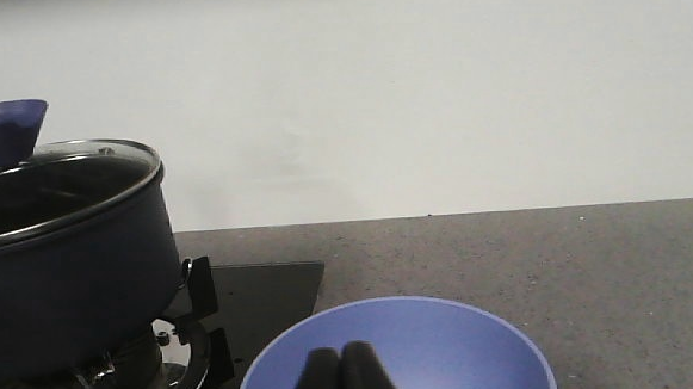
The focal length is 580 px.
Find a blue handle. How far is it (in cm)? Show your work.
Position in the image: (2, 127)
Opposite edges: (1, 102), (1, 170)
Apparent span = 170 − 102 = 68 px
True span ≈ 4.2 cm
Depth = focal length × true span / apparent span = 580 × 4.2 / 68 = 35.8 cm
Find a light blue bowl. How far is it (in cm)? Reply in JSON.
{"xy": [433, 374], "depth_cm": 34.8}
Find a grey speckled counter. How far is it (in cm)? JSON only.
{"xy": [576, 266], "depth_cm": 50.4}
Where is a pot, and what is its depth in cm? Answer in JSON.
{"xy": [57, 271], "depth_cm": 29.7}
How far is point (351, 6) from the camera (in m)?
0.56
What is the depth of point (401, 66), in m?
0.58
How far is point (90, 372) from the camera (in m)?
0.34
